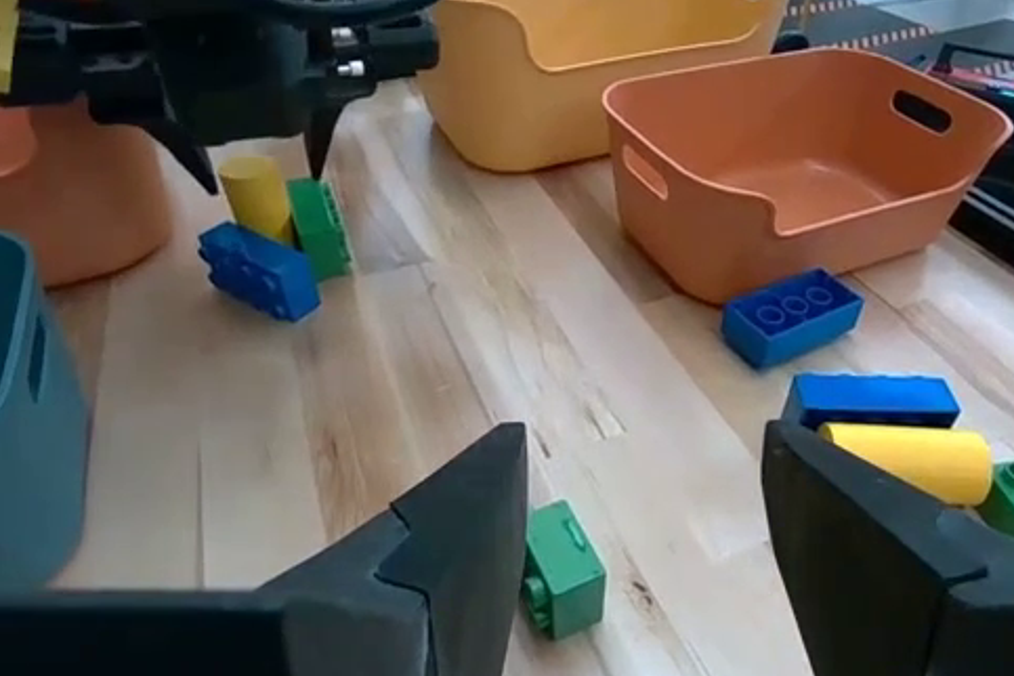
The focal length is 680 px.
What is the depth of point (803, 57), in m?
0.44
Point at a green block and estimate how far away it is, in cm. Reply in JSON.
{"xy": [563, 569], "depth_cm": 21.9}
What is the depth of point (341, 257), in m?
0.38
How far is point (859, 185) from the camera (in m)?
0.46
